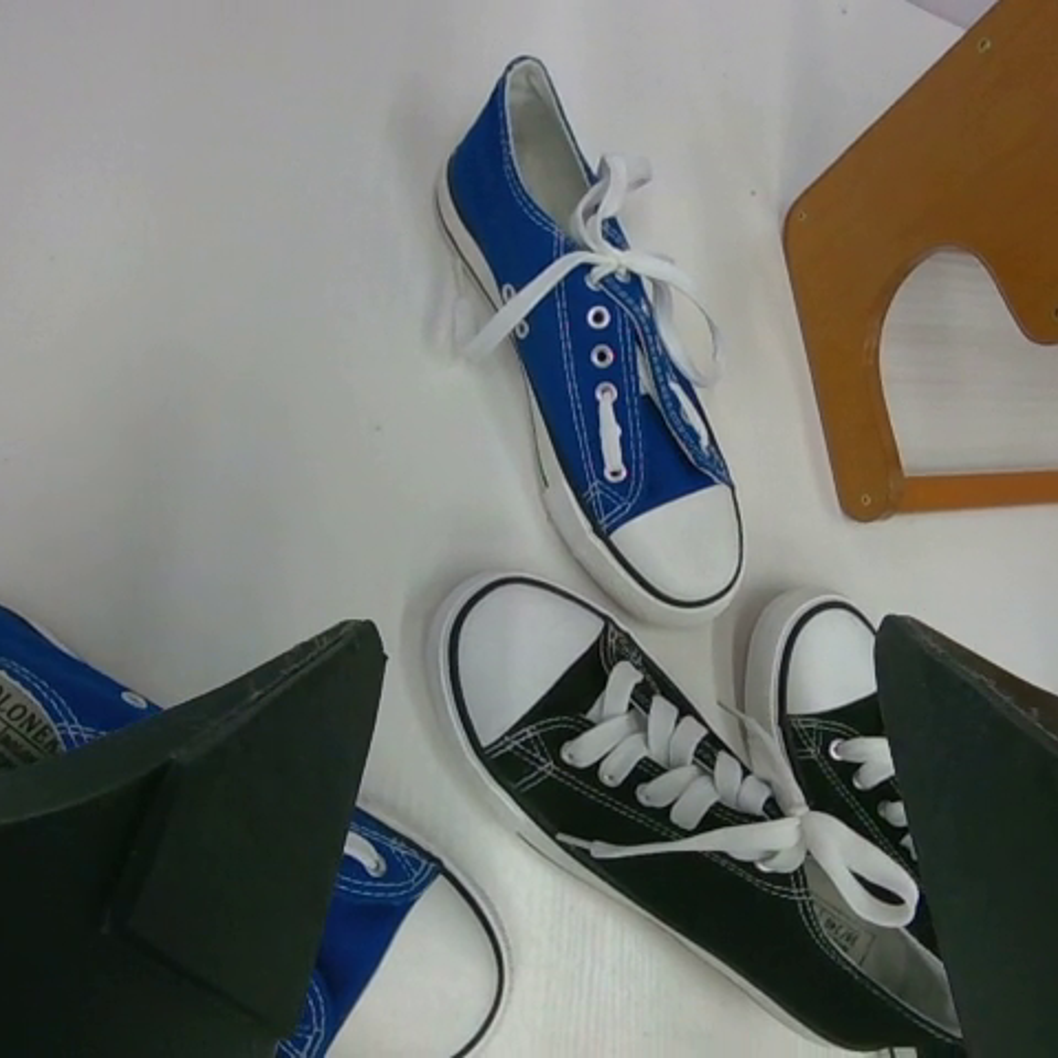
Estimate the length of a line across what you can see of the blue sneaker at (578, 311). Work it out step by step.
Actual size ≈ 24.1 cm
Edges: (490, 100), (707, 618)
Apparent size = √((707 − 490)² + (618 − 100)²) = 562 px
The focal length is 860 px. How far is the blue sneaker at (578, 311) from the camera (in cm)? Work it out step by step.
Depth = focal length × actual size / apparent size = 860 × 24.1 / 562 = 36.9 cm
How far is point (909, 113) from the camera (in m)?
0.41
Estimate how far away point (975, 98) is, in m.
0.37
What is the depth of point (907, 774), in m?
0.13
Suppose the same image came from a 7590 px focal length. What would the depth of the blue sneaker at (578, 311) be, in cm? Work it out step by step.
Depth = focal length × actual size / apparent size = 7590 × 24.1 / 562 = 325.5 cm
